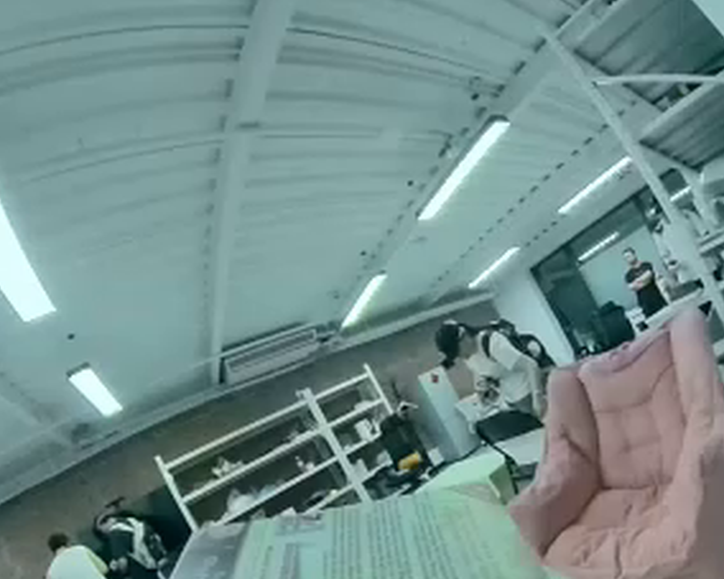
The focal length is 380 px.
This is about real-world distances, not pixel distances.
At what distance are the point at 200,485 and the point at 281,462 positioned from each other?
1.070 meters

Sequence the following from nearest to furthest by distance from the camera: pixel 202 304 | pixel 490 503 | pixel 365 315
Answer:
pixel 490 503
pixel 202 304
pixel 365 315

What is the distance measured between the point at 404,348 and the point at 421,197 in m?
2.822

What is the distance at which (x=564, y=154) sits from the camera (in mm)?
4424

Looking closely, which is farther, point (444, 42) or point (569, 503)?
point (444, 42)

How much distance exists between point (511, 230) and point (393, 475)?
3802 mm

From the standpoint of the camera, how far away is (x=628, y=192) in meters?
4.672

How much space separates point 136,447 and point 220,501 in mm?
1348

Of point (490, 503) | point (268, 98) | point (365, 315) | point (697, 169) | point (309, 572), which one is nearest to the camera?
point (309, 572)

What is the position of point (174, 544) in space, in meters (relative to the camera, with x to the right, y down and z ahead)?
(-2.407, 2.766, 3.943)

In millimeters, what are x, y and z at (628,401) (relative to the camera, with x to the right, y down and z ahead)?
(891, 347, 1053)

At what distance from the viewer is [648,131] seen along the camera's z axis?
1.063 metres

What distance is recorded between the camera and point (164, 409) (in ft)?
16.667

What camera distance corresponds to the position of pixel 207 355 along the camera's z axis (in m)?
4.986

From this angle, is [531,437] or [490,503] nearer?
[490,503]

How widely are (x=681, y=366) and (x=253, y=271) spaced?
12.655ft

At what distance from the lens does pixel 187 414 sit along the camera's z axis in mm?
5125

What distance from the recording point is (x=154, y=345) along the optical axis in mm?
4246

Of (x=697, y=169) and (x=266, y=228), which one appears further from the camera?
(x=266, y=228)

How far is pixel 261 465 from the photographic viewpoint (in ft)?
15.499

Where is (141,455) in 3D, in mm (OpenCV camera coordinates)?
(-2947, 1911, 4648)

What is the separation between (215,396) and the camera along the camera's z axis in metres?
5.287

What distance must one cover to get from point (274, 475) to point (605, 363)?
4.591 meters
